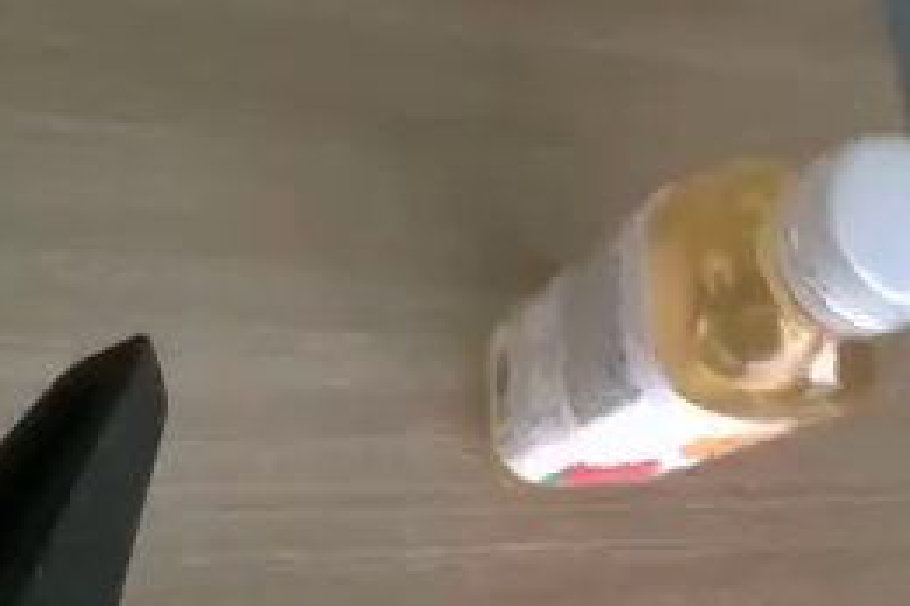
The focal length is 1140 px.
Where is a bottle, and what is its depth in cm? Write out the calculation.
Location: (684, 345)
Opposite edges: (681, 180), (770, 434)
Span in the image = sqrt((770 - 681)^2 + (434 - 180)^2) = 269 px
Actual span: about 6.5 cm
Distance from the camera = focal length * actual span / span in the image = 1140 * 6.5 / 269 = 27.5 cm
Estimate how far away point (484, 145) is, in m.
0.426
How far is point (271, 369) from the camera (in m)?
0.372
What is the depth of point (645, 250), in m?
0.277
